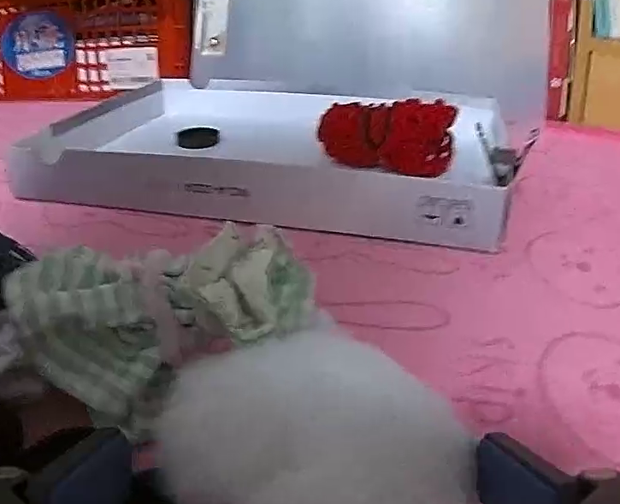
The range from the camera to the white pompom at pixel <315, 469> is 5.3 inches.
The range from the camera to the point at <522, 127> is 20.3 inches.
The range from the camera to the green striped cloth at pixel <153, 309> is 7.2 inches.
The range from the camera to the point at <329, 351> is 6.5 inches.
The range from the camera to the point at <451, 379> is 8.8 inches.
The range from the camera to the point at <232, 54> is 21.7 inches.
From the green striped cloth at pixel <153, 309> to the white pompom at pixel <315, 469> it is 2.9 inches.
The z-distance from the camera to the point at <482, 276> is 11.6 inches.
